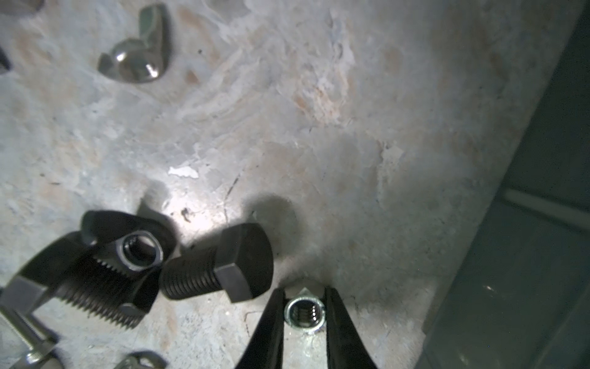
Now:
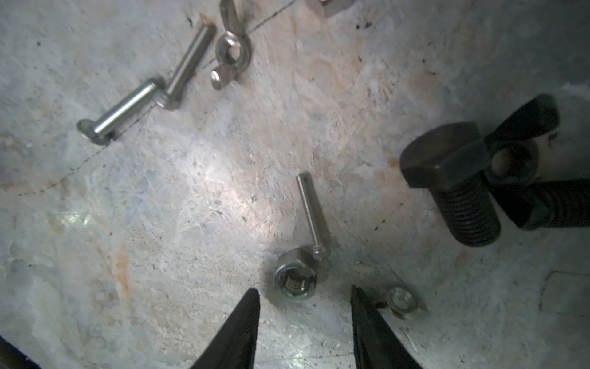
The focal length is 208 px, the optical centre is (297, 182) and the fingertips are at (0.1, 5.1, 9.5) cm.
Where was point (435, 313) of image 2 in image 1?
[177, 367]
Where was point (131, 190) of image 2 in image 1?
out of view
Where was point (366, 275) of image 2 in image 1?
[103, 354]
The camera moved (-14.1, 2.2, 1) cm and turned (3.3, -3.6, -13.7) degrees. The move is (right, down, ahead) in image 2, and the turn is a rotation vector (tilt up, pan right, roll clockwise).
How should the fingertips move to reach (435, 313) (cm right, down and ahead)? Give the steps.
In image 1: (177, 367)
Lens distortion: small
Corrected for the turn = (177, 367) rotated by (-3.3, 3.6, 13.7) degrees = (147, 348)
Disparity in x = 147 - 435 = -288 px
Pixels from centre = 147 - 297 = -150 px
Depth = (focal length · move right - pixels from centre · move ahead) / disparity = (208 · (-14.1) - (-150) · 1) / (-288) = (-2932.8 - (-150)) / (-288) = -2782.8 / (-288) = 9.7 cm
Right of the camera ≈ 6.5 cm
Down from the camera ≈ 5.7 cm
Offset = (right, down, depth) - fingertips = (6.5, 5.7, 9.7) - (0.1, 5.1, 9.5) = (6.4, 0.6, 0.2) cm
Would closing now pinch that exact spot? no
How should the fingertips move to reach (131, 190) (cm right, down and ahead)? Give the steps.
In image 1: out of view, so can't triangulate
Estimated depth ≈ 10.2 cm
Right of the camera = (x - centre x) · depth / focal length = (131 - 297) · 10.2 / 208 = -8.1 cm
Down from the camera = (y - centre y) · depth / focal length = (190 - 182) · 10.2 / 208 = 0.4 cm
Offset = (right, down, depth) - fingertips = (-8.1, 0.4, 10.2) - (0.1, 5.1, 9.5) = (-8.2, -4.7, 0.7) cm
Would closing now pinch that exact spot? no
